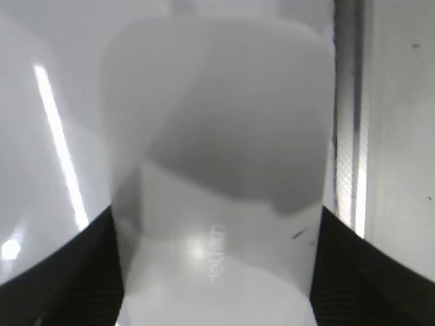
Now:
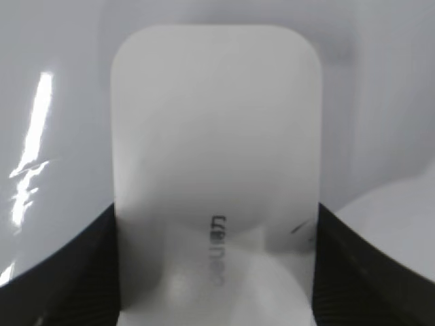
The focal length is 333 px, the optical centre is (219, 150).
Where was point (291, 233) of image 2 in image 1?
moved
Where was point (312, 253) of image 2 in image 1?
moved
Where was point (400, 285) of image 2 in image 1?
on the gripper
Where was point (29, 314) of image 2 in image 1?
on the gripper
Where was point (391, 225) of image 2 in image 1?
out of view
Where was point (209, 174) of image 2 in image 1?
out of view
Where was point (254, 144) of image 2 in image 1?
out of view
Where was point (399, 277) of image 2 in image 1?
on the gripper
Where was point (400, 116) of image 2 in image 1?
out of view
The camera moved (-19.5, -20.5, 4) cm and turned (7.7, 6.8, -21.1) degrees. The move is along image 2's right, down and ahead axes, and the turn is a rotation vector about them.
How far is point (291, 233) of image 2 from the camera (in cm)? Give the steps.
In image 1: it moved, so can't triangulate
Depth ~ 10.1 cm
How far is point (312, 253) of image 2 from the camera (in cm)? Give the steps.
In image 1: it moved, so can't triangulate
Depth ~ 10.2 cm
